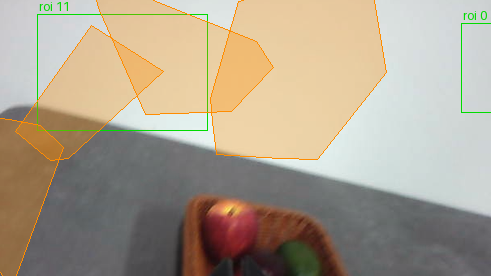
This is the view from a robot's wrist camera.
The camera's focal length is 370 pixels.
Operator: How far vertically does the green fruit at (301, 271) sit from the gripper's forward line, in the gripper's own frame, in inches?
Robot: Down by 6.9 inches
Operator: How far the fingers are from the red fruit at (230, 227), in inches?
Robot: Approx. 12.1 inches
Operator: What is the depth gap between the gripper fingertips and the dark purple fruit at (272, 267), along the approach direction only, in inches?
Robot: Approx. 9.3 inches
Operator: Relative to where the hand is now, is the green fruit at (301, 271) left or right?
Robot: Right
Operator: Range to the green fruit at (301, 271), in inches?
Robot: Approx. 16.7 inches
